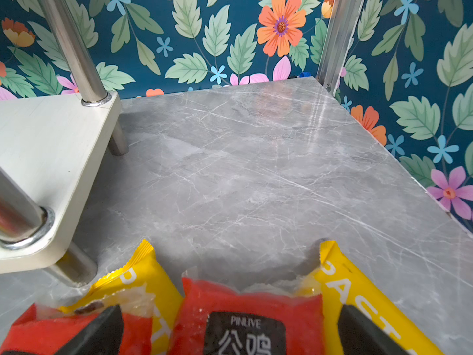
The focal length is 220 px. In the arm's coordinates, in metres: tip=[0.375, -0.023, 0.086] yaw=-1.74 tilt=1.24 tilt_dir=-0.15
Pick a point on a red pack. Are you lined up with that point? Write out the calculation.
Red pack: at (243, 341)
Spot straight below the gripper: (228, 332)
Error right in the image: about 0.007 m
Error up in the image: about -0.004 m
Image right, in the arm's axes = (cos(yaw), sin(yaw)) = (cos(-1.74), sin(-1.74)) = (-0.168, -0.986)
Image up, in the arm's axes = (-sin(yaw), cos(yaw)) = (0.986, -0.168)
Move = error right * image right + error up * image up = 0.007 * (-0.168, -0.986) + (-0.004) * (0.986, -0.168) = (-0.005, -0.006) m
Goal = tip + move = (0.375, -0.023) + (-0.005, -0.006) = (0.370, -0.029) m
Distance to move = sqrt((-0.005)^2 + (-0.006)^2) = 0.008 m
Lined up (within 0.02 m)? 0.008 < 0.02, so yes
